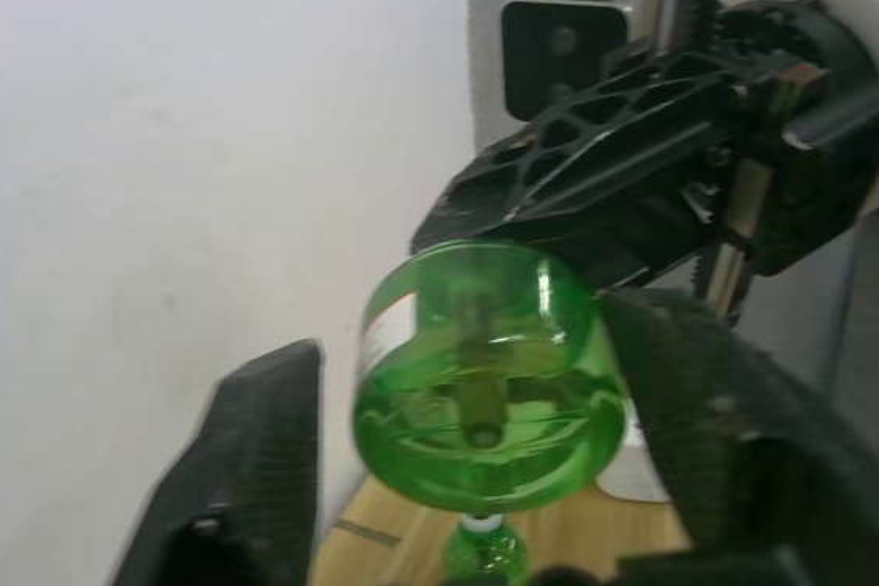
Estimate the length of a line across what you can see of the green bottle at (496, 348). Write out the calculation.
Real size ≈ 4.8 cm
Edge pixels: (479, 514), (507, 243)
Apparent size = sqrt((507 - 479)^2 + (514 - 243)^2) = 272 px
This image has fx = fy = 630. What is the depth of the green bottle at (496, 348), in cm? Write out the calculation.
Distance from the camera = focal length * real size / apparent size = 630 * 4.8 / 272 = 11.1 cm
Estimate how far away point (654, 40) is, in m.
0.131
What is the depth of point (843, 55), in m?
0.121
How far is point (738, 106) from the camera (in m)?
0.115
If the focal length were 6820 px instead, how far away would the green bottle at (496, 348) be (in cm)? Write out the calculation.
Distance from the camera = focal length * real size / apparent size = 6820 * 4.8 / 272 = 120.4 cm
